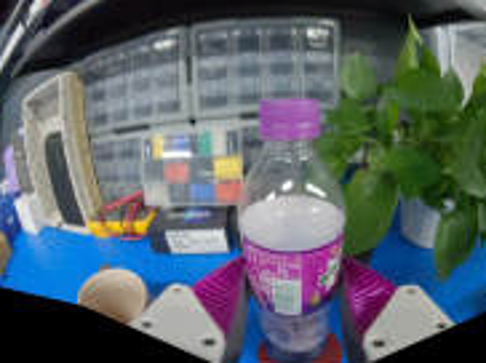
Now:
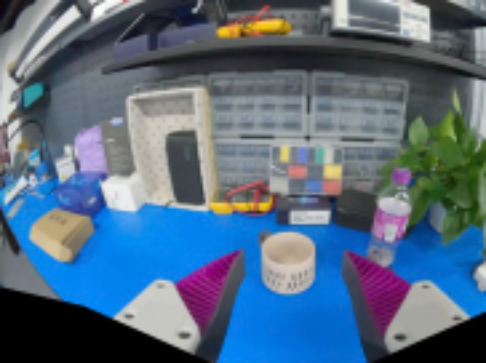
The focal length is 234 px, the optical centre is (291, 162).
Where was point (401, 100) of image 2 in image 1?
[331, 48]
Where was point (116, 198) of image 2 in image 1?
[23, 218]
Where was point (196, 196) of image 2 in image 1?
[75, 214]
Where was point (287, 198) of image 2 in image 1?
[167, 214]
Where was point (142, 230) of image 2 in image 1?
[36, 254]
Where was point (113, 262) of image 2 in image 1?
out of view
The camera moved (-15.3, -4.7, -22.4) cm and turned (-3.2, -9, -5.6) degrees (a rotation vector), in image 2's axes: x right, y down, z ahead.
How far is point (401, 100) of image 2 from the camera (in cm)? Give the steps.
Same point in image 1: (331, 48)
Lens distortion: too large to triangulate
Estimated depth: about 58.9 cm
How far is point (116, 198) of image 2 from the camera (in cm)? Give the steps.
Same point in image 1: (23, 218)
Lens distortion: too large to triangulate
Estimated depth: about 58.3 cm
